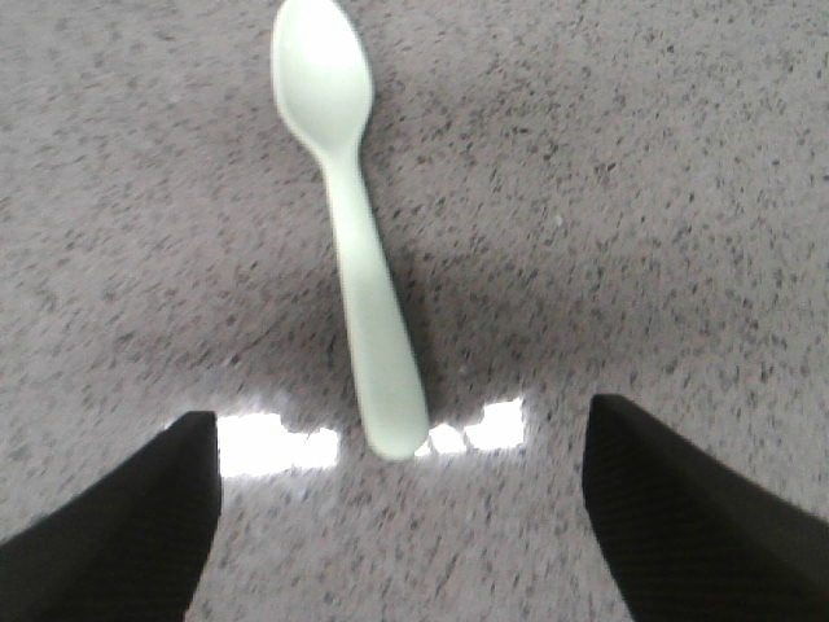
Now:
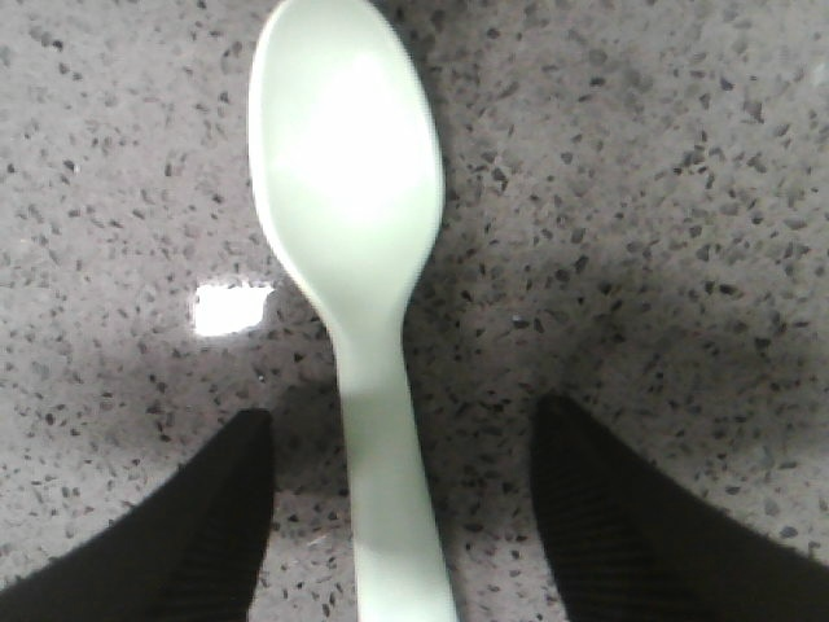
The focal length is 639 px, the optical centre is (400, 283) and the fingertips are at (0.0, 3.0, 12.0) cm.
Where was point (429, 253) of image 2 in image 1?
[370, 109]
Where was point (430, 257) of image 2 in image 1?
[370, 115]
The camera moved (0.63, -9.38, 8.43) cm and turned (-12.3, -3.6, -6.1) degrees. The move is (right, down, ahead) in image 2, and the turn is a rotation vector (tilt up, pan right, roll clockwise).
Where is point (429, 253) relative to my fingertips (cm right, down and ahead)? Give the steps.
Same point in image 1: (370, 109)
Lens distortion: small
With the camera's turn undone = (370, 109) rotated by (12.3, 3.6, 6.1) degrees = (437, -50)
Disparity in y = -50 - 253 = -303 px
Pixels from centre = -50 - 283 = -333 px
Depth = (focal length × move down - pixels from centre × move ahead) / disparity = (639 × (-9.38) - (-333) × 8.43) / (-303) = (-5993.82 - (-2807.19)) / (-303) = -3186.63 / (-303) = 10.5 cm
Right of the camera = (x - centre x) × depth / focal length = (429 - 400) × 10.5 / 639 = 0.5 cm
Down from the camera = (y - centre y) × depth / focal length = (253 - 283) × 10.5 / 639 = -0.5 cm
Offset = (right, down, depth) - fingertips = (0.5, -0.5, 10.5) - (0.0, 3.0, 12.0) = (0.5, -3.5, -1.5) cm
Is that point where the fingertips would close? no
